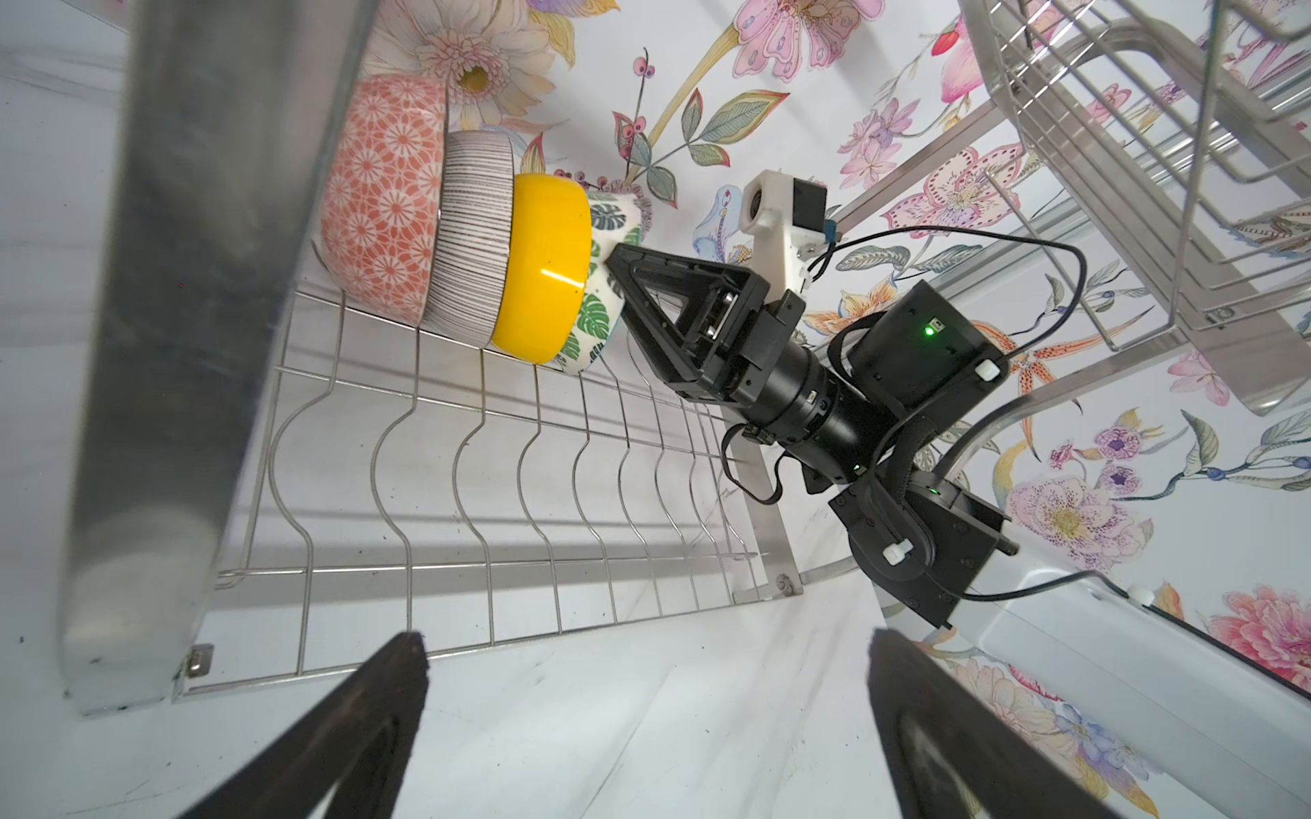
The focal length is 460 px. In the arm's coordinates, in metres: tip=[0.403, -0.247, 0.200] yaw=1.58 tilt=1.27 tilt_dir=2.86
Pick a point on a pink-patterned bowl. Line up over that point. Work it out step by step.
Pink-patterned bowl: at (384, 180)
Where the gripper would land: (360, 733)
Gap right in the picture: about -0.088 m (measured parallel to the ground, though from here the point appears right of the landing spot)
Gap up in the picture: about 0.164 m
Picture right, in the arm's axes = (cos(yaw), sin(yaw)) = (cos(1.58), sin(1.58)) = (-0.009, 1.000)
Picture up, in the arm's axes = (-sin(yaw), cos(yaw)) = (-1.000, -0.009)
Move = gap right * picture right + gap up * picture up = -0.088 * (-0.009, 1.000) + 0.164 * (-1.000, -0.009) = (-0.163, -0.089) m
New position = tip + move = (0.403, -0.247) + (-0.163, -0.089) = (0.240, -0.336) m
Length of the move = sqrt((-0.163)^2 + (-0.089)^2) = 0.186 m
Already lined up (within 0.02 m)? 0.186 >= 0.02, so no
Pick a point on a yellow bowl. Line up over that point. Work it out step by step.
Yellow bowl: at (553, 217)
Where the gripper would land: (360, 733)
Gap right in the picture: about -0.020 m (measured parallel to the ground, though from here the point appears right of the landing spot)
Gap up in the picture: about 0.204 m
Picture right, in the arm's axes = (cos(yaw), sin(yaw)) = (cos(1.58), sin(1.58)) = (-0.009, 1.000)
Picture up, in the arm's axes = (-sin(yaw), cos(yaw)) = (-1.000, -0.009)
Move = gap right * picture right + gap up * picture up = -0.020 * (-0.009, 1.000) + 0.204 * (-1.000, -0.009) = (-0.204, -0.022) m
New position = tip + move = (0.403, -0.247) + (-0.204, -0.022) = (0.199, -0.269) m
Length of the move = sqrt((-0.204)^2 + (-0.022)^2) = 0.205 m
Already lined up (within 0.02 m)? 0.205 >= 0.02, so no
